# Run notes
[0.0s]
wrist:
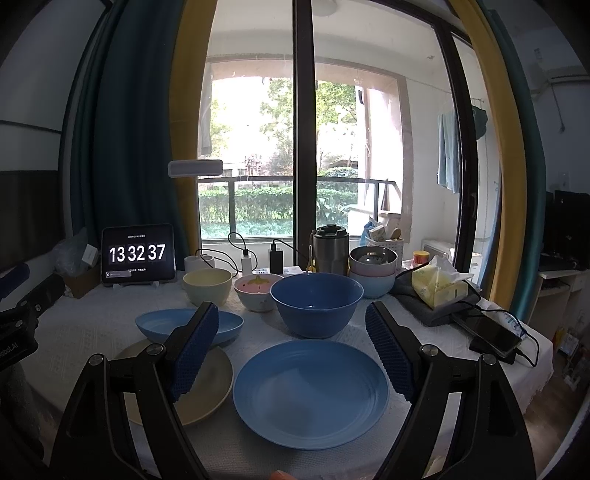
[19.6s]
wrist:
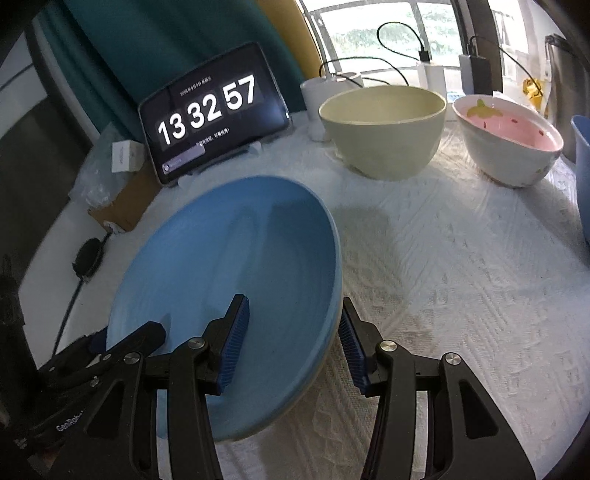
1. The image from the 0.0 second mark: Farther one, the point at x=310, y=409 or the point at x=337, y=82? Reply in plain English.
Comparing the point at x=337, y=82 and the point at x=310, y=409, the more distant object is the point at x=337, y=82.
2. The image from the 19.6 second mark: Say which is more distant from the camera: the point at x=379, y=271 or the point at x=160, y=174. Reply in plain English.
Comparing the point at x=379, y=271 with the point at x=160, y=174, the object at greater depth is the point at x=160, y=174.
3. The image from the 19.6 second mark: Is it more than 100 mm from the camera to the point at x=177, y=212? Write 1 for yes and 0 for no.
1
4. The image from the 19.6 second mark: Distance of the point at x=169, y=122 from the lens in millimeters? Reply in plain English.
The photo places the point at x=169, y=122 at a depth of 307 mm.
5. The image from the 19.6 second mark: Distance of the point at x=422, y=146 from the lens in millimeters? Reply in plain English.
Judging by eye, the point at x=422, y=146 is 142 mm from the camera.
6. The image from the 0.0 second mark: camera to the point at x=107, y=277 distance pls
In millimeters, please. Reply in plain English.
Looking through the camera, the point at x=107, y=277 is about 494 mm away.
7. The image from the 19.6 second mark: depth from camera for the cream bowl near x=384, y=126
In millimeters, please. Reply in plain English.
The cream bowl near x=384, y=126 lies at roughly 132 mm from the camera.
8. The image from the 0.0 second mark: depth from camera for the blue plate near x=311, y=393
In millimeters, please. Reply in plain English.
The photo places the blue plate near x=311, y=393 at a depth of 247 mm.
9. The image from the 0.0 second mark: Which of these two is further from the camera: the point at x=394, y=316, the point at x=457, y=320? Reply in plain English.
Of the point at x=394, y=316 and the point at x=457, y=320, the one with the larger depth is the point at x=394, y=316.
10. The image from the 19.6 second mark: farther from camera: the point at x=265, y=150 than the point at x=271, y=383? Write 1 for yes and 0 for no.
1
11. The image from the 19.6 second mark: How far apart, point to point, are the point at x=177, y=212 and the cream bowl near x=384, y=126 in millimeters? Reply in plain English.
Going straight from the point at x=177, y=212 to the cream bowl near x=384, y=126 covers 190 mm.
